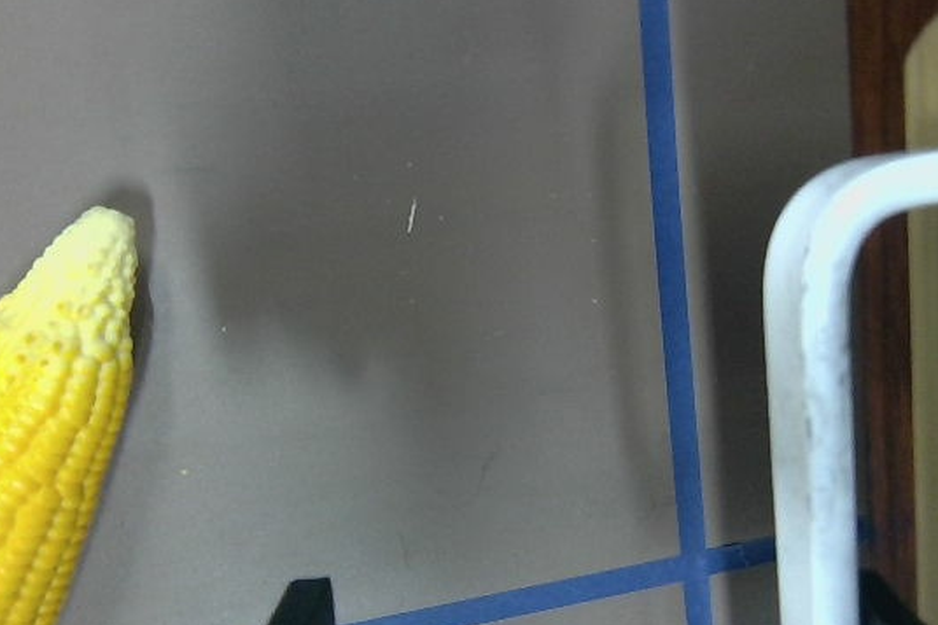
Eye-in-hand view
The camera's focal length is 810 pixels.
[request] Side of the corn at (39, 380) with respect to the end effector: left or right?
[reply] left
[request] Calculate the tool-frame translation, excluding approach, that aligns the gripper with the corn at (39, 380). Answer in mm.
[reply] 126 millimetres to the left, 34 millimetres up
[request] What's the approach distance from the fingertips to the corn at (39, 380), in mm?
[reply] 37 millimetres
